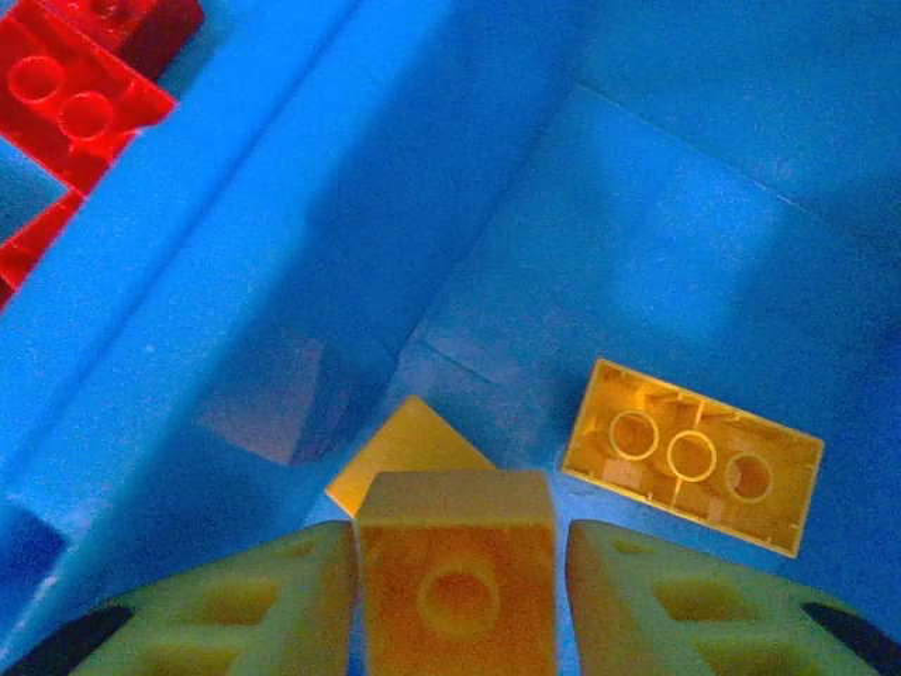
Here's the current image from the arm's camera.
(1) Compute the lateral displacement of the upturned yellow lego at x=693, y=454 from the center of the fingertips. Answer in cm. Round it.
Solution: right 6
